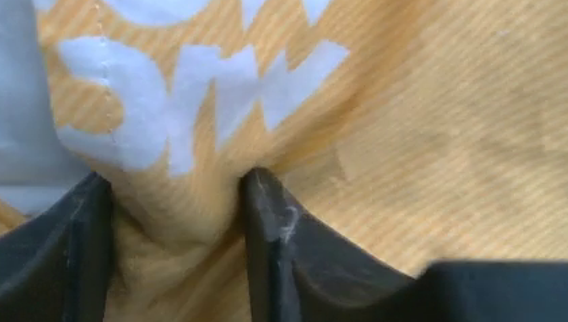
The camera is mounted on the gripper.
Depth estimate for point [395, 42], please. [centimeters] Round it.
Approximately 14 centimeters
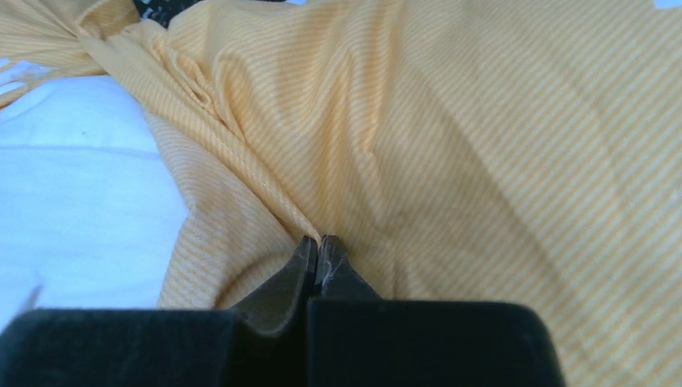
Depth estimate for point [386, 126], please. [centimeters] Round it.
Approximately 13 centimeters
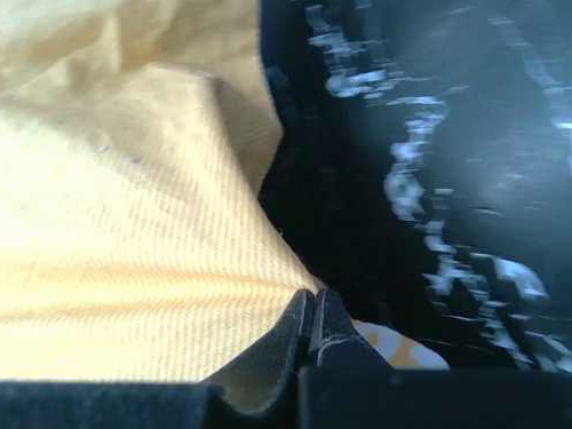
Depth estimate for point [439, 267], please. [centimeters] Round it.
Approximately 26 centimeters
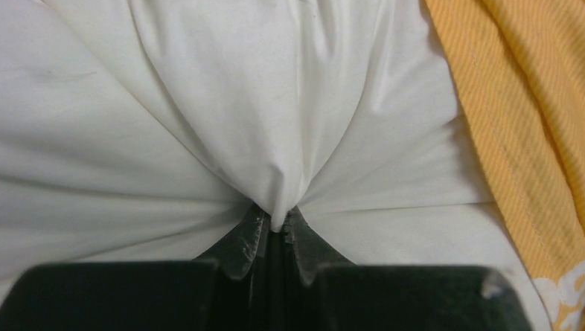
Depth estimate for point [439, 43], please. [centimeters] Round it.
Approximately 13 centimeters
